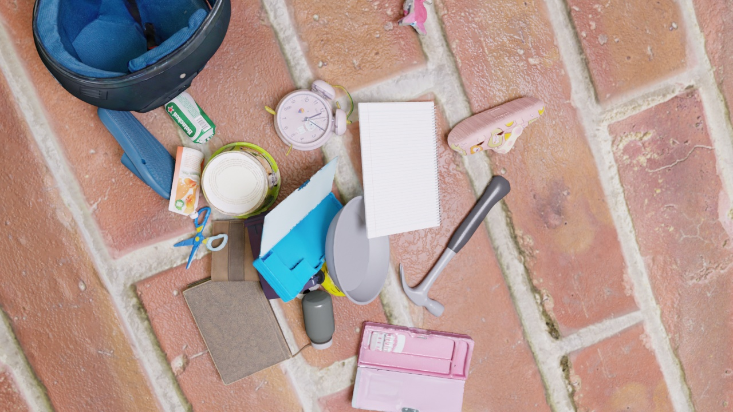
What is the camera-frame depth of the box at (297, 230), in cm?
93.1
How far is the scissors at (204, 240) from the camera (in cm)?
100.5
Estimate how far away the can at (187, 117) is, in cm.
97.7
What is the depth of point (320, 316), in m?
1.005
